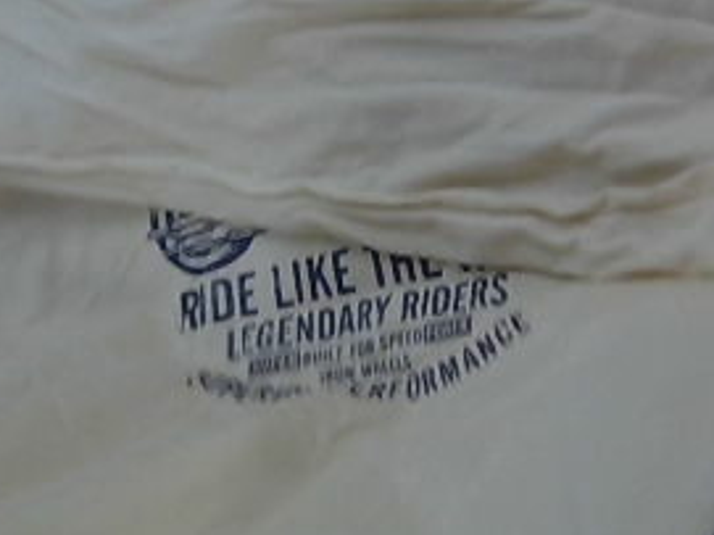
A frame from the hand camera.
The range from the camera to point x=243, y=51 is 44.3 cm.
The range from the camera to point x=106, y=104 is 46.3 cm.
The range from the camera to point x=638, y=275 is 38.2 cm.
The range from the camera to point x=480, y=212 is 39.6 cm.
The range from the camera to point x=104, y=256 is 46.5 cm.
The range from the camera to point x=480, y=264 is 39.9 cm.
